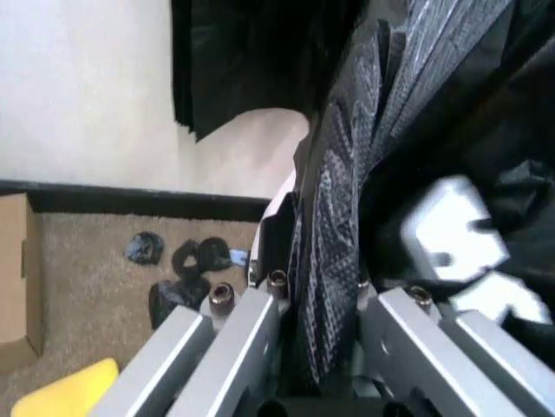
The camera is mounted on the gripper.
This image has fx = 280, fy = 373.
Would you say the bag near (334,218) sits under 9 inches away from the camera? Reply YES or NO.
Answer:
YES
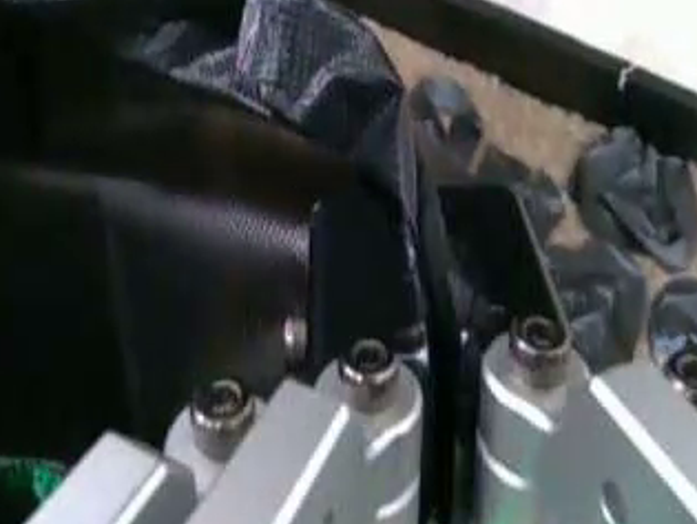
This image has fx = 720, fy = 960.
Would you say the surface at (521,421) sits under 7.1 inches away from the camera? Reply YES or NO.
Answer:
YES
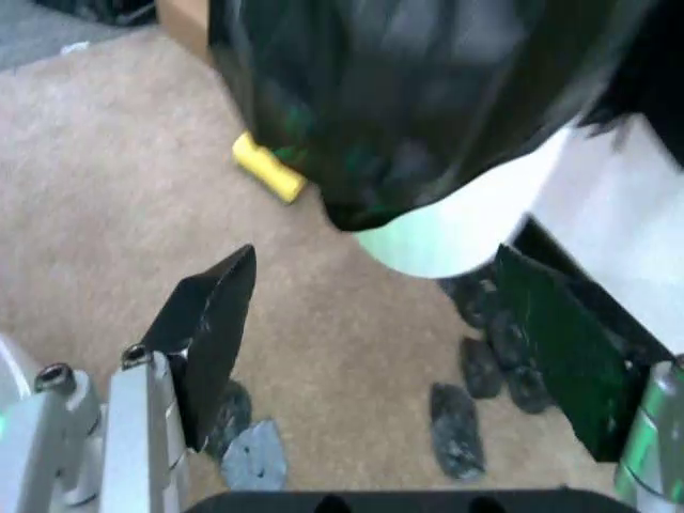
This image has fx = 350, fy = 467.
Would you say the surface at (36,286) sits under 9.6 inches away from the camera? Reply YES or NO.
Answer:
NO
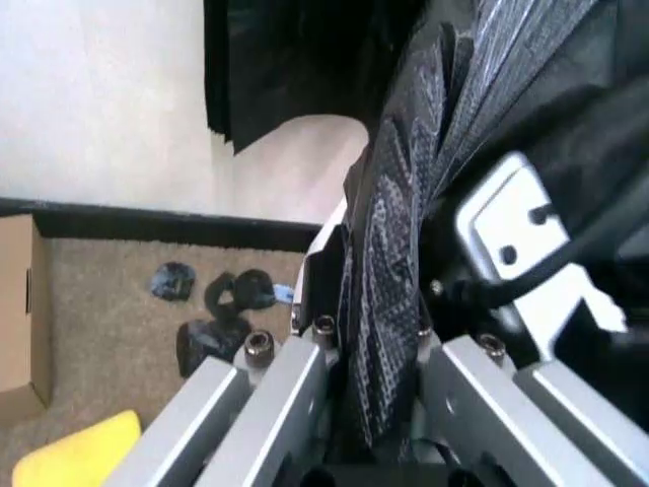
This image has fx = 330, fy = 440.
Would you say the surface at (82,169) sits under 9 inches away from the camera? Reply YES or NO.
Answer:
NO
